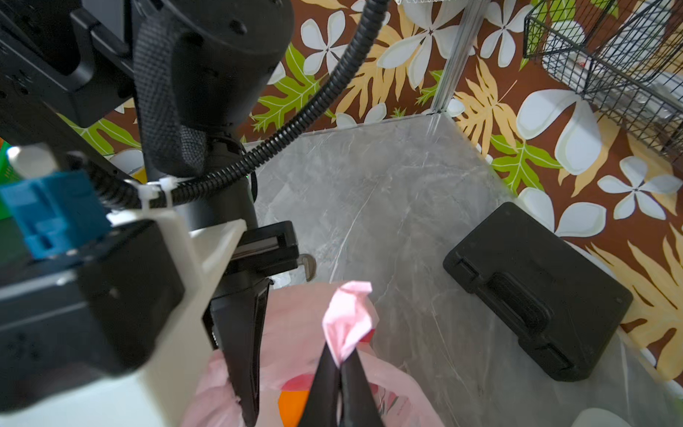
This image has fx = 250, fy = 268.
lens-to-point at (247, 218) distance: 0.15 m.
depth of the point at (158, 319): 0.06 m.
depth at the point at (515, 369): 0.41 m.
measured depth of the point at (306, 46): 0.57 m.
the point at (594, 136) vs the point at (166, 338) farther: The point at (594, 136).
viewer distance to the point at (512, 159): 0.62 m.
